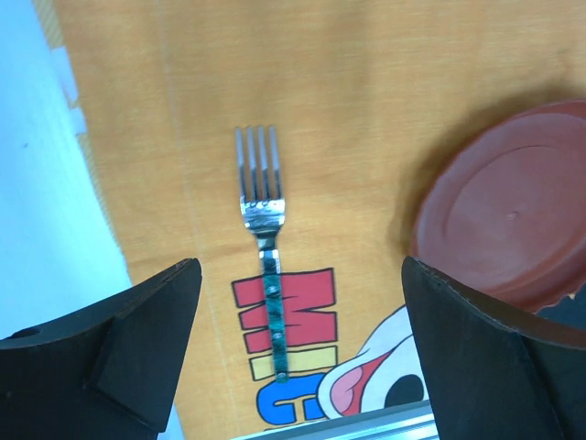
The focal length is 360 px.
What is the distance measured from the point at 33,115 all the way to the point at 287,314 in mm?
201

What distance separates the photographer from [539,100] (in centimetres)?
22.6

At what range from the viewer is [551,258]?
28.6cm

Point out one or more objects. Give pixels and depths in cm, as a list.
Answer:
- plate (513,220): 26.1 cm
- fork (265,238): 23.4 cm

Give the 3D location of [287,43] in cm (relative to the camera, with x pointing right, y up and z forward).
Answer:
(-0.5, 9.2, 18.6)

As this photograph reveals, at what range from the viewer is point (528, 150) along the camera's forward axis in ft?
0.774

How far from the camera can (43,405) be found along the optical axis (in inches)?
2.45

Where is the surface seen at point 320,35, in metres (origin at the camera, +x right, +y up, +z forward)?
(0.012, 0.097, 0.187)

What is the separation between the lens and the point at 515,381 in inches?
2.73

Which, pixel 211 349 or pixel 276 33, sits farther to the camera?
pixel 211 349

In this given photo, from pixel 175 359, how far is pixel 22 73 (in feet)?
0.518

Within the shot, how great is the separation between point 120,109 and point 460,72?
192 mm

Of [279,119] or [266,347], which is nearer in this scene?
[279,119]

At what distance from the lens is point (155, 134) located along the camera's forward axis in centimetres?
19.4

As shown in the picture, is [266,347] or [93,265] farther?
[266,347]

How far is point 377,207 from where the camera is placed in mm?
240

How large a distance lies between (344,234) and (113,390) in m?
0.183

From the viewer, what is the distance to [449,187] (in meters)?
0.237
